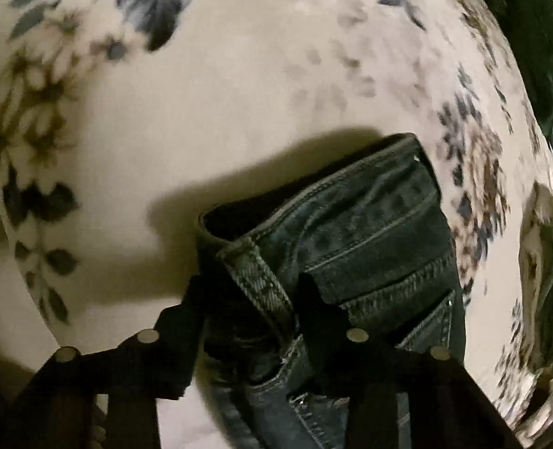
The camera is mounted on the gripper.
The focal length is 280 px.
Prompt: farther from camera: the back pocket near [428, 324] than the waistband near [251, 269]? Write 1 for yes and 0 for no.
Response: 1

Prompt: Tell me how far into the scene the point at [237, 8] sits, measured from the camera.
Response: 12.3 centimetres

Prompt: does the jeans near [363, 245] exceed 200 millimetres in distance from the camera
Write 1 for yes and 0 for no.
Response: 0

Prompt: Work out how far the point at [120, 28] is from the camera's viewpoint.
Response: 10.2 centimetres

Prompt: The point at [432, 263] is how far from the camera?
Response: 14.5 centimetres

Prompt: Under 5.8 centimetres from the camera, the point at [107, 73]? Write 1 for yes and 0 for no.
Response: 0

